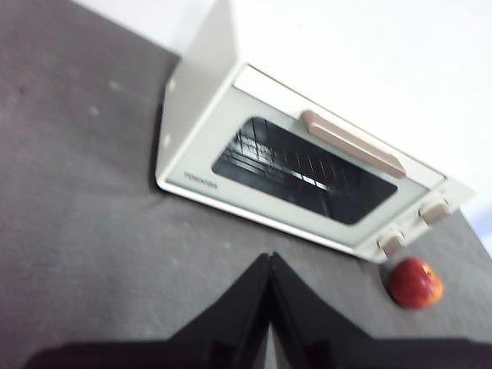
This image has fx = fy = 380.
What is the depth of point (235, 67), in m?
0.330
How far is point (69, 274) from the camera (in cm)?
32.5
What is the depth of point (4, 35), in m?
0.458
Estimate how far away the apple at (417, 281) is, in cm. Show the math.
Actual size ≈ 7.0 cm
Endpoints: (394, 298), (433, 271)
Size in pixels = √((433 − 394)² + (298 − 271)²) = 47 px
Depth = focal length × actual size / size in pixels = 380 × 7.0 / 47 = 56.6 cm
